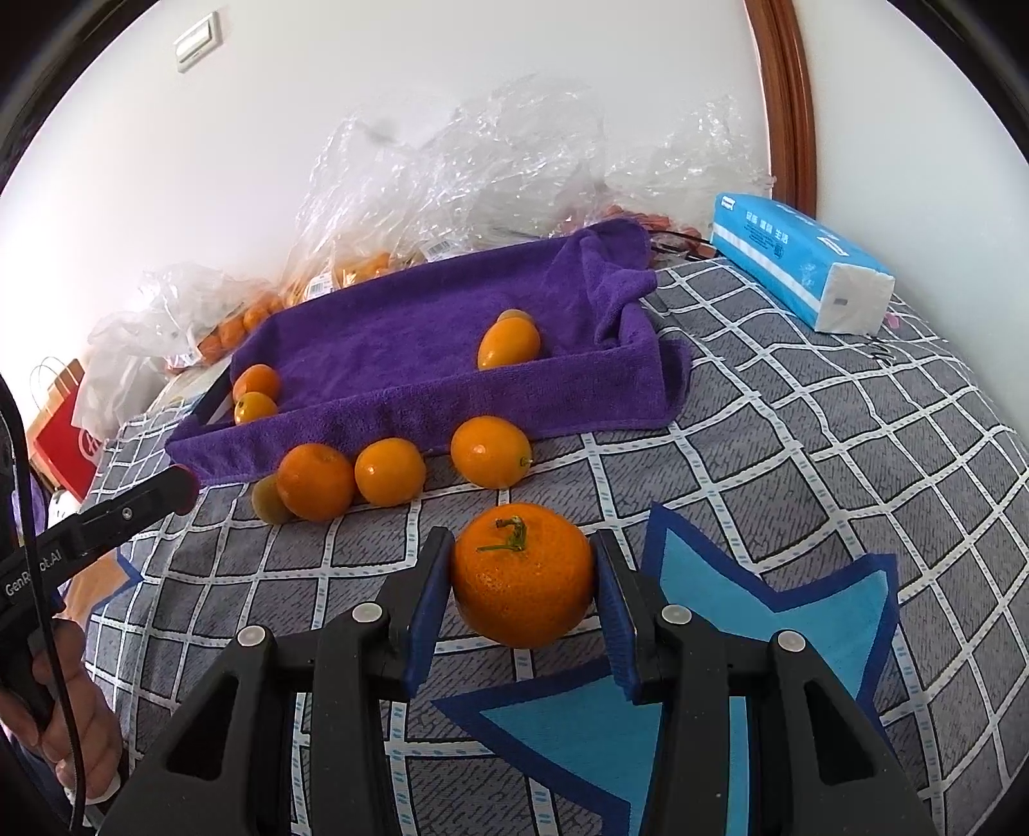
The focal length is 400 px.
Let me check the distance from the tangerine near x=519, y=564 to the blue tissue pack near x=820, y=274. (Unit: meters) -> About 0.248 m
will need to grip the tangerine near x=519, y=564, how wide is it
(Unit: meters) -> About 0.038 m
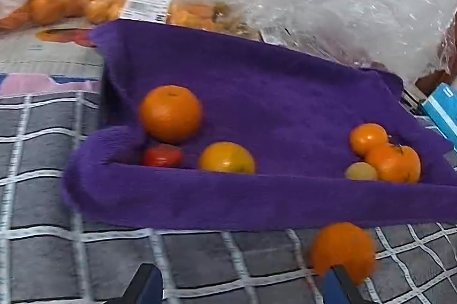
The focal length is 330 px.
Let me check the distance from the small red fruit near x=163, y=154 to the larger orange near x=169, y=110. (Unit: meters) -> About 0.037 m
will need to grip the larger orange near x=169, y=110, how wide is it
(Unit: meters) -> About 0.041 m
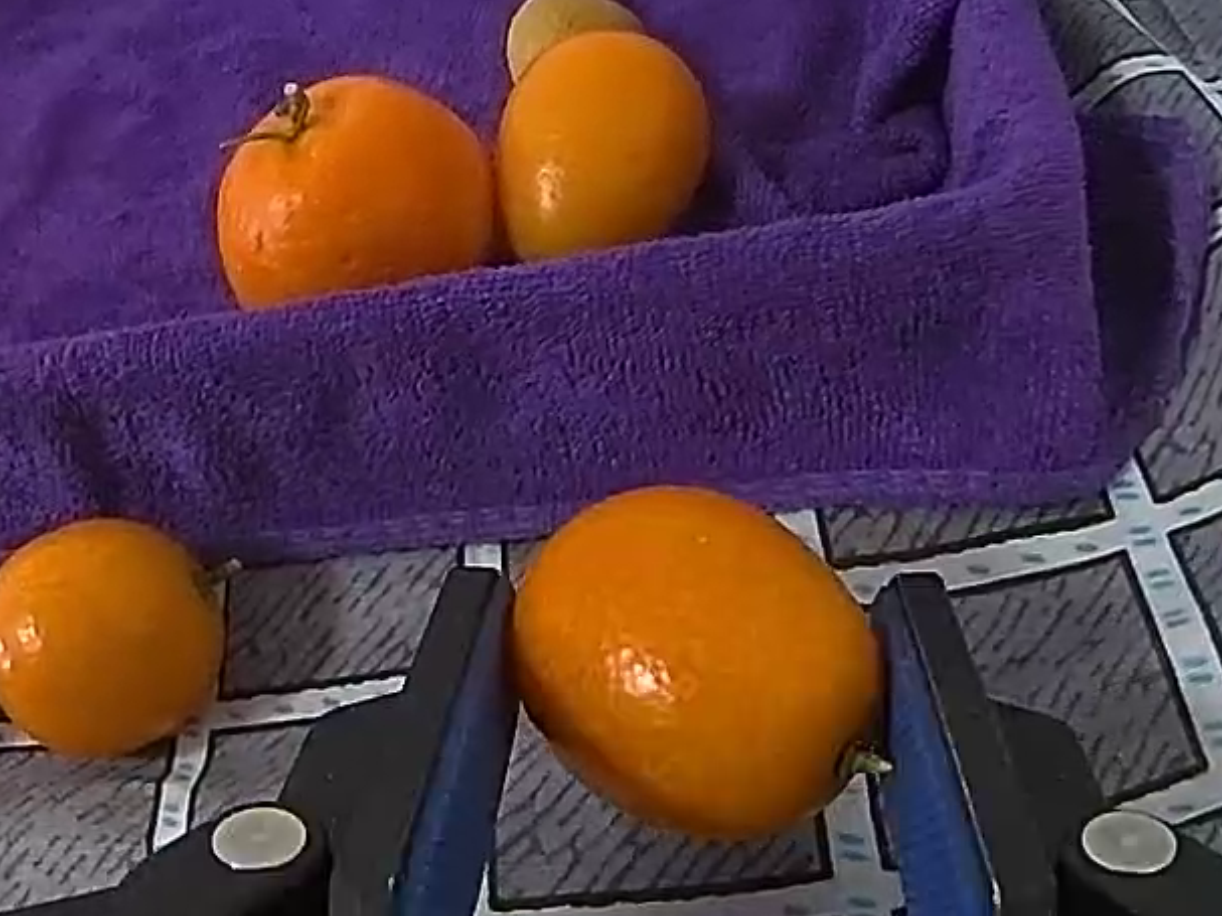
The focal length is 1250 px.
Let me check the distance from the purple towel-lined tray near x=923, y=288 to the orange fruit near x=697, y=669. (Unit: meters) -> About 0.057 m
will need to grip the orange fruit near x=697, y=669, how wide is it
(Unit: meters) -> About 0.034 m
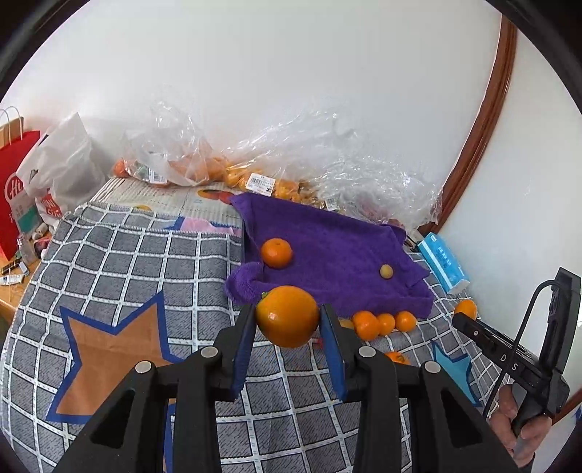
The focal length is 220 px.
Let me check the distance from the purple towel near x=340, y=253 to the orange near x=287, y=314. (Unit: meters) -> About 0.297 m
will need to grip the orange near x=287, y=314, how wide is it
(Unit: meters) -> About 0.032 m
